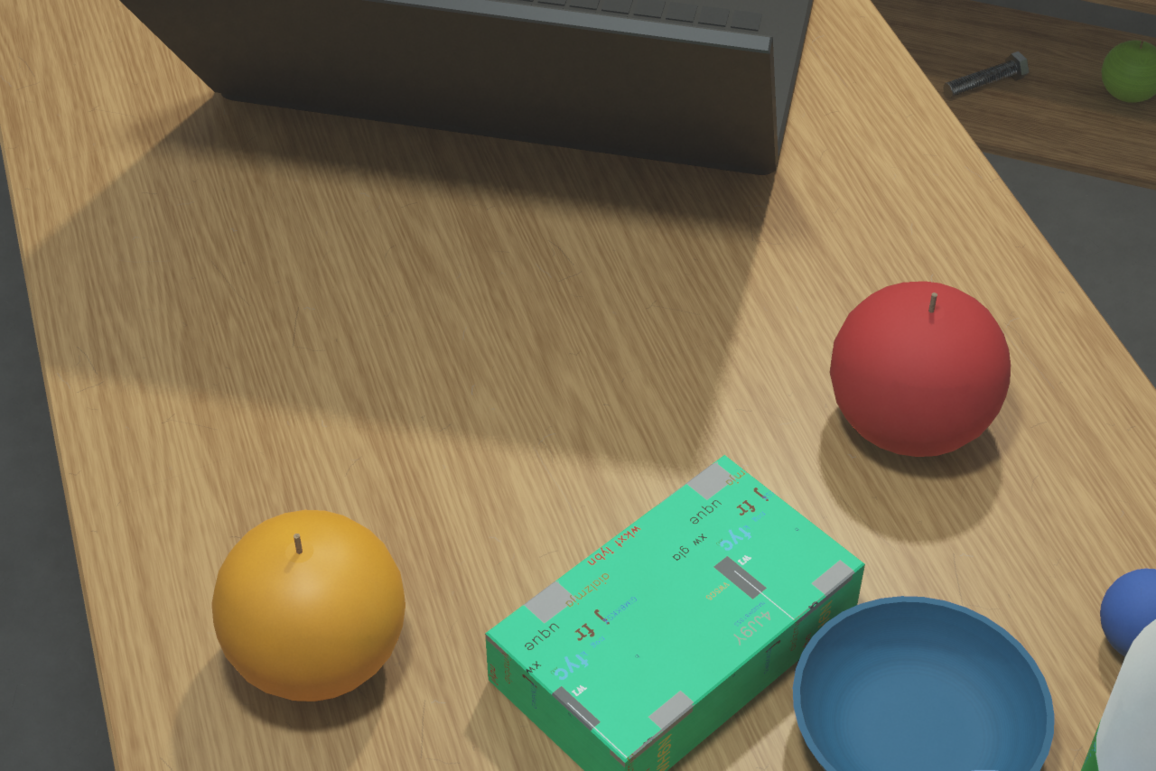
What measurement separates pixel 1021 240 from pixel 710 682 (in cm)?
34.6

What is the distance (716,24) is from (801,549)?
39.7cm

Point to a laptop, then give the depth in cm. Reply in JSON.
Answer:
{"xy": [515, 68], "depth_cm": 87.9}

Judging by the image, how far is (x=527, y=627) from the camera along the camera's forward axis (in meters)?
0.748

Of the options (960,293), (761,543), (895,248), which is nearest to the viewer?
(761,543)

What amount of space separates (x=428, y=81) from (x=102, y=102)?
0.712ft

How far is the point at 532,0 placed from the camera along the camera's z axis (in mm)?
1075

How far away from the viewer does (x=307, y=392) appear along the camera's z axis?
0.884 m

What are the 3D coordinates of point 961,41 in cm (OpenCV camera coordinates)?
(50.4, -45.3, 241.7)

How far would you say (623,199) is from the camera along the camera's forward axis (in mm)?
977

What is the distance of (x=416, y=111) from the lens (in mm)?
991

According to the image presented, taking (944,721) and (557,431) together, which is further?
(557,431)

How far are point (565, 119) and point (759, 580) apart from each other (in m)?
0.302

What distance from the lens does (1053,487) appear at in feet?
2.770

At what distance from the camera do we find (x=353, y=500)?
83.9cm

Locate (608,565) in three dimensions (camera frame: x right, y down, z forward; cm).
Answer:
(1.3, 7.5, 76.9)

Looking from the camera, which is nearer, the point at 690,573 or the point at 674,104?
the point at 690,573

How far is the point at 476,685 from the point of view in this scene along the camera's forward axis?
2.531 feet

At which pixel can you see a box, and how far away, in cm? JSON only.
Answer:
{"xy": [672, 623], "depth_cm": 75.0}
